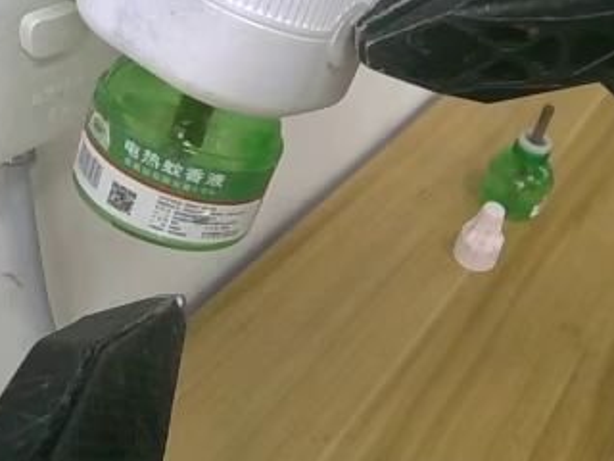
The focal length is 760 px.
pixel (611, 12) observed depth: 14.1 centimetres
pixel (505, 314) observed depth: 42.0 centimetres
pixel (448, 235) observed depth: 46.1 centimetres
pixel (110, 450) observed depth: 7.6 centimetres
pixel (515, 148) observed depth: 47.3 centimetres
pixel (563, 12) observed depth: 14.0 centimetres
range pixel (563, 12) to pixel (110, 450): 11.2 centimetres
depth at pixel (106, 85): 17.9 centimetres
